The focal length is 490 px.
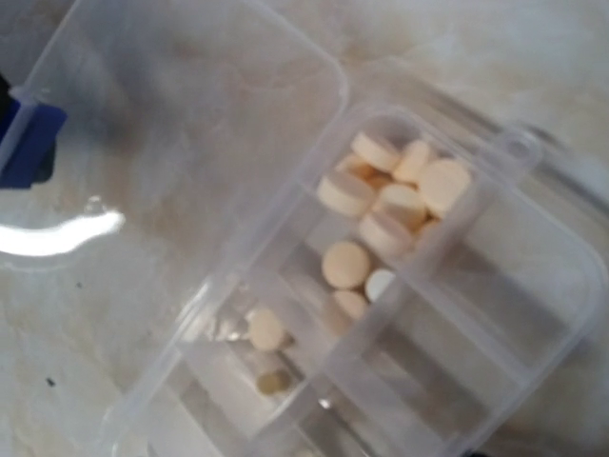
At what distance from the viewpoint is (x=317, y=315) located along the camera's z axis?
0.118 m

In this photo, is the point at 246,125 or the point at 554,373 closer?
the point at 554,373

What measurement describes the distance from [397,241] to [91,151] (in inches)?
4.96

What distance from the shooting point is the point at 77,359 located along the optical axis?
161 mm

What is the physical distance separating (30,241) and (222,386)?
110 millimetres

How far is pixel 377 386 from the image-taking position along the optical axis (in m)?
0.111

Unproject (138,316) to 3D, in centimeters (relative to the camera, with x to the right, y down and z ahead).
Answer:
(-5.2, 2.8, 15.0)

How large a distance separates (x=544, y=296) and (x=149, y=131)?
0.129 m

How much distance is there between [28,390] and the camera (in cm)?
17.4

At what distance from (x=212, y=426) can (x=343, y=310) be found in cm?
5.4

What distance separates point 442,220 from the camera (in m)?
0.103

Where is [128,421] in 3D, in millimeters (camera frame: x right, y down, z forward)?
(-55, 62, 146)

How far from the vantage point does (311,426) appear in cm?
11.7

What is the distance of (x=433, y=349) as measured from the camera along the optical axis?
106mm

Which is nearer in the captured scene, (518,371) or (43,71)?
(518,371)

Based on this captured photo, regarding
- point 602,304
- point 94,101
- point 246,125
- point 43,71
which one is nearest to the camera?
point 602,304

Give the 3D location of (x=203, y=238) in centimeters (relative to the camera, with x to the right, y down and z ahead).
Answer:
(-2.8, 0.3, 14.1)

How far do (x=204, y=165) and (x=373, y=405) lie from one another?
0.275 feet

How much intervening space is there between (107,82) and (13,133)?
57mm

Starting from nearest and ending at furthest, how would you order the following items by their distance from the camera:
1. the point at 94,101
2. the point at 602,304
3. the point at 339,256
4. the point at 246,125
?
the point at 602,304, the point at 339,256, the point at 246,125, the point at 94,101

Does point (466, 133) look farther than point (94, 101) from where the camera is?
No

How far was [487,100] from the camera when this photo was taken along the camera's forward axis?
4.23 inches

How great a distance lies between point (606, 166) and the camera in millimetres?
93
